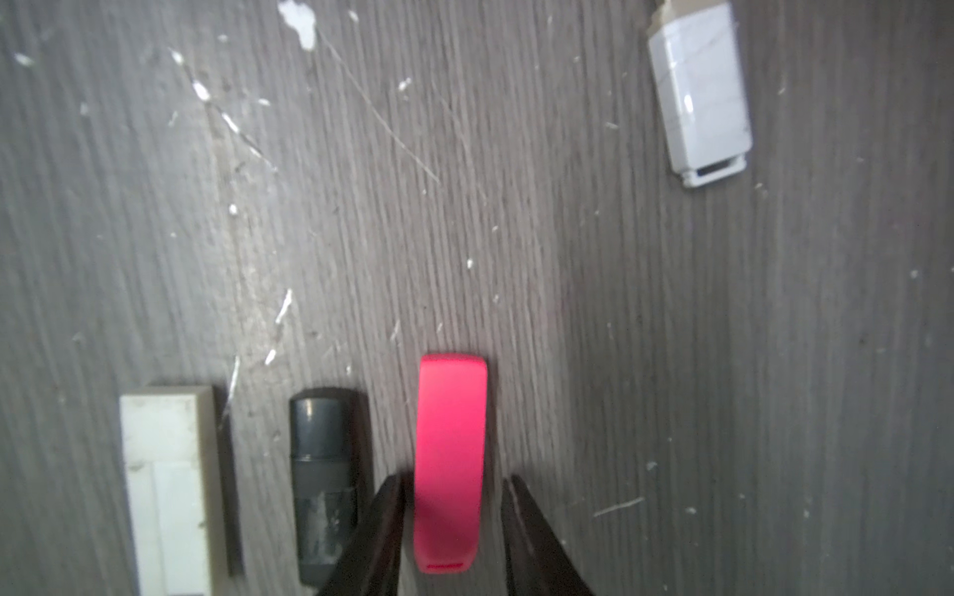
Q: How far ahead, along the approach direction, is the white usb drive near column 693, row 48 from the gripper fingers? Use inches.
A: About 1.4 in.
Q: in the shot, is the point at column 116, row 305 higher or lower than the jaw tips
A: Higher.
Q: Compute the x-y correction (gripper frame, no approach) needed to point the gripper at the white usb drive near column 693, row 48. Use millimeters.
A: 56 mm to the right / 103 mm up.
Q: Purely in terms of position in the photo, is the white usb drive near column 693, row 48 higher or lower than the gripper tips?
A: Higher.
